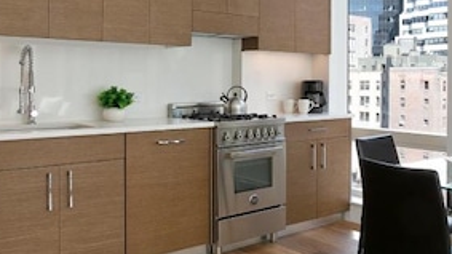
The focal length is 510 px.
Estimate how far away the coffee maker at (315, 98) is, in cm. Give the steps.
Edge pixels: (314, 79), (314, 113)
True size ≈ 32.3 cm
Size in pixels = 113 - 79 = 34 px
Distance = focal length · true size / size in pixels = 510 · 32.3 / 34 = 484.5 cm
